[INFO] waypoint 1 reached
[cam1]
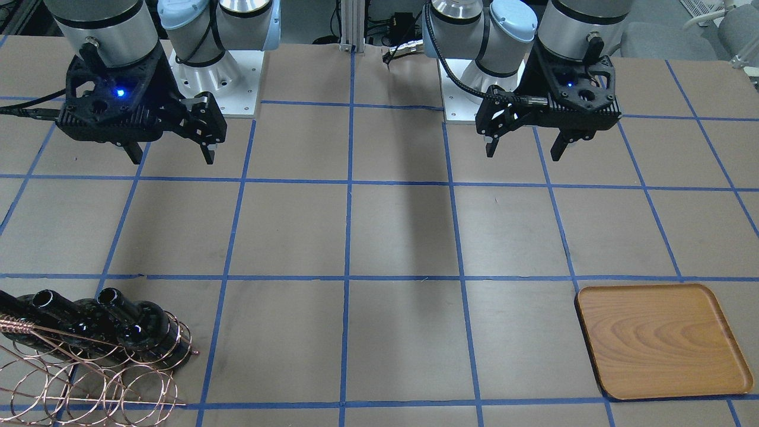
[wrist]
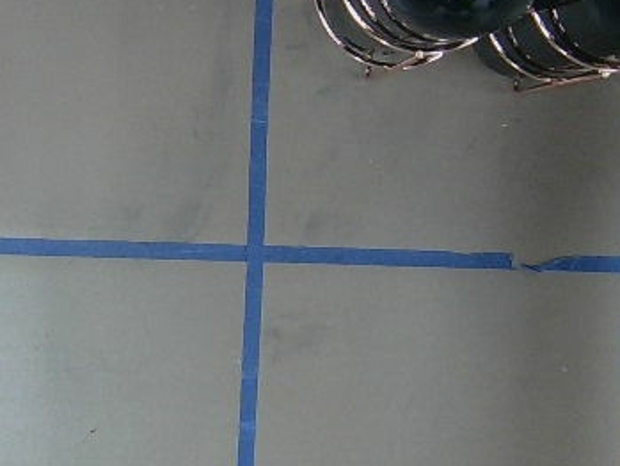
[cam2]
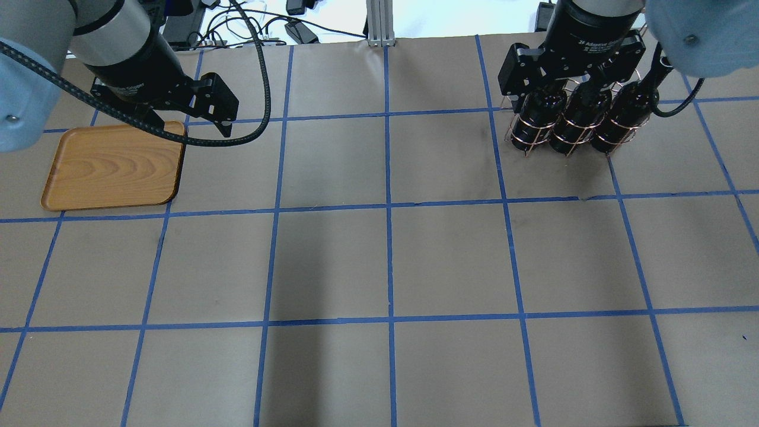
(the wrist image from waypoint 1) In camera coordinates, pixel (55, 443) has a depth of 47.2 centimeters.
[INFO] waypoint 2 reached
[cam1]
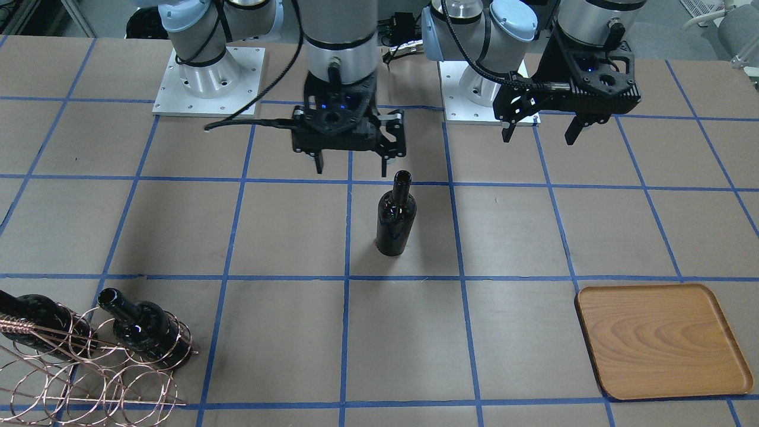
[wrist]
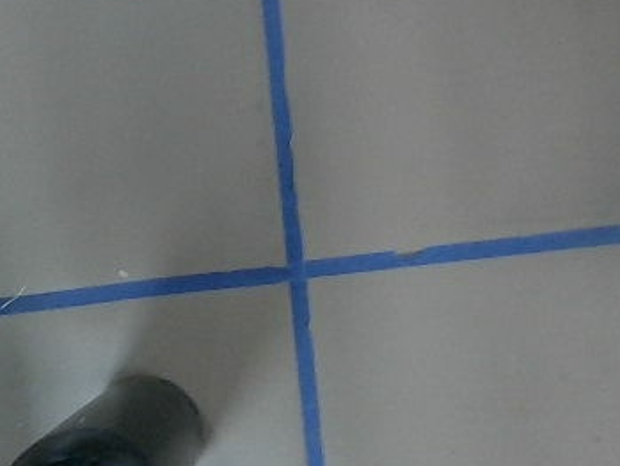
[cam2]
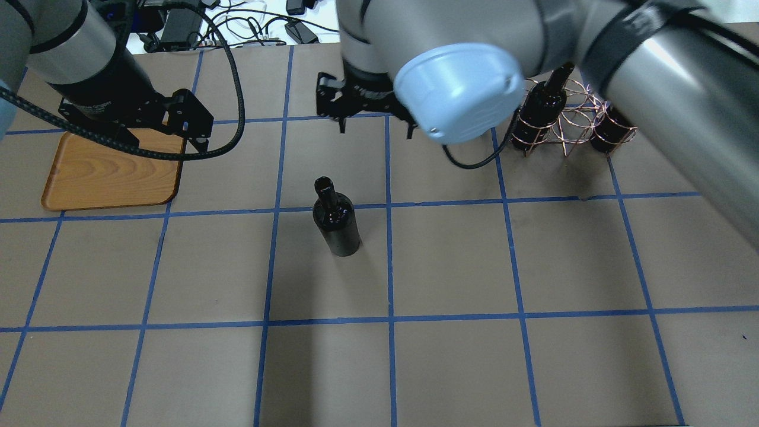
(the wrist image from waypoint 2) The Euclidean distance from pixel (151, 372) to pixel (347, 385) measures 10.9 centimeters.
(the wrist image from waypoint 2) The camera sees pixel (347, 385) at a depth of 45.6 centimeters.
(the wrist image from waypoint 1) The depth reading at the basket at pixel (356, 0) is 39.2 centimeters.
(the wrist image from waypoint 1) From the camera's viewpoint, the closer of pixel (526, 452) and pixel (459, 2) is pixel (459, 2).
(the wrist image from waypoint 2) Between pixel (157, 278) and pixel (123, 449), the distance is 15.2 centimeters.
